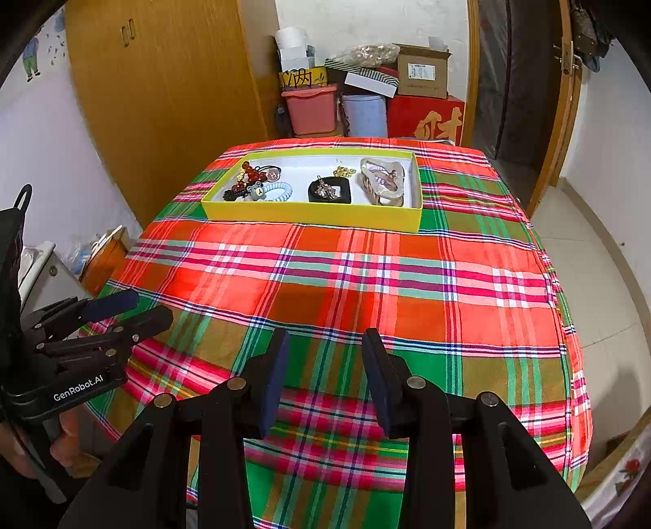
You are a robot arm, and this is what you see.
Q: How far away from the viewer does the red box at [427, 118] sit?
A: 943 millimetres
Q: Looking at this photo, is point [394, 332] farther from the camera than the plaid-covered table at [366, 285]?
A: no
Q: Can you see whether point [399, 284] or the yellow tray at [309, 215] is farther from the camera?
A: the yellow tray at [309, 215]
